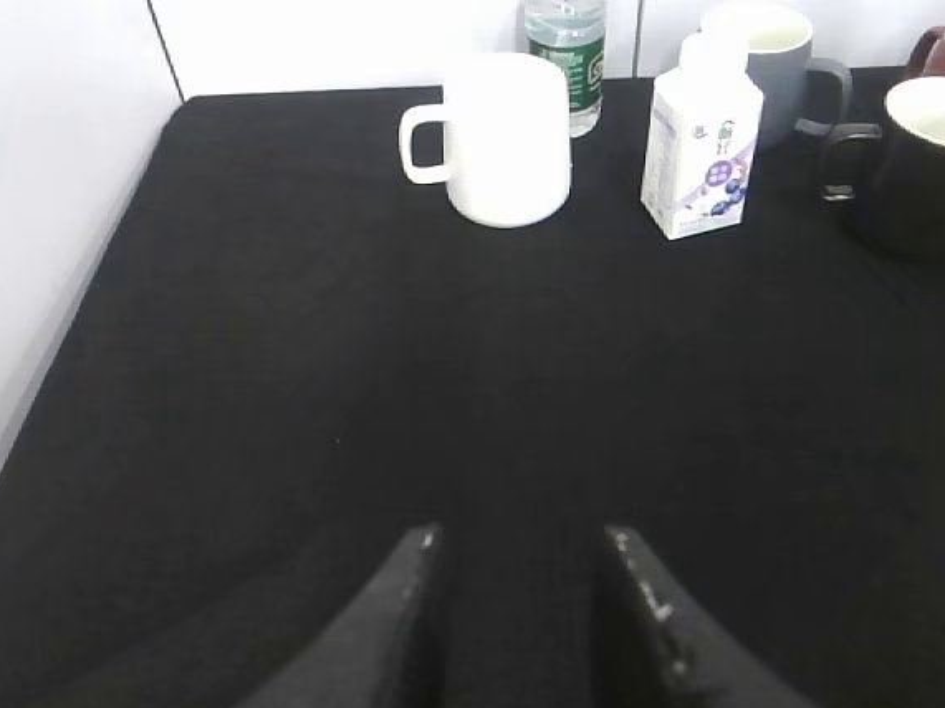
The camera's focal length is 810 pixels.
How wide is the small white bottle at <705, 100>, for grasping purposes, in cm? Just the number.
6.3
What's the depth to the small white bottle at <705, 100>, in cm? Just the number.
46.6
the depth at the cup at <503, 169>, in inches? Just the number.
20.1
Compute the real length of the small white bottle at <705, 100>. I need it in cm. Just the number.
11.8
